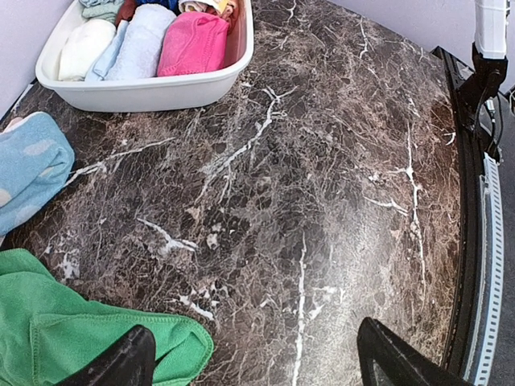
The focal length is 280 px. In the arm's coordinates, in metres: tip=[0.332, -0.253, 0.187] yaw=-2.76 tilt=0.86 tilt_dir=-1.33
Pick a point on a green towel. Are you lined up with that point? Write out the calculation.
Green towel: at (54, 331)
Spot straight below the gripper: (228, 323)
Error right in the image ≈ -0.160 m
Error up in the image ≈ -0.024 m
Image right, in the arm's axes = (cos(yaw), sin(yaw)) = (cos(-2.76), sin(-2.76)) = (-0.928, -0.372)
Image up, in the arm's axes = (-sin(yaw), cos(yaw)) = (0.372, -0.928)
Move = error right * image right + error up * image up = -0.160 * (-0.928, -0.372) + (-0.024) * (0.372, -0.928) = (0.140, 0.082) m
Target = tip + move = (0.332, -0.253) + (0.140, 0.082) = (0.472, -0.171) m
Length of the move = sqrt(0.140^2 + 0.082^2) = 0.162 m
Lined up (within 0.02 m)? 0.162 >= 0.02, so no
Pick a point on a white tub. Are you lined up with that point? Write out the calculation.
White tub: at (183, 92)
Spot straight below the gripper: (228, 323)
Error right in the image ≈ -0.060 m
Error up in the image ≈ 0.231 m
Image right, in the arm's axes = (cos(yaw), sin(yaw)) = (cos(-2.76), sin(-2.76)) = (-0.928, -0.372)
Image up, in the arm's axes = (-sin(yaw), cos(yaw)) = (0.372, -0.928)
Move = error right * image right + error up * image up = -0.060 * (-0.928, -0.372) + 0.231 * (0.372, -0.928) = (0.142, -0.192) m
Target = tip + move = (0.332, -0.253) + (0.142, -0.192) = (0.474, -0.445) m
Length of the move = sqrt(0.142^2 + (-0.192)^2) = 0.239 m
Lined up (within 0.02 m)? 0.239 >= 0.02, so no
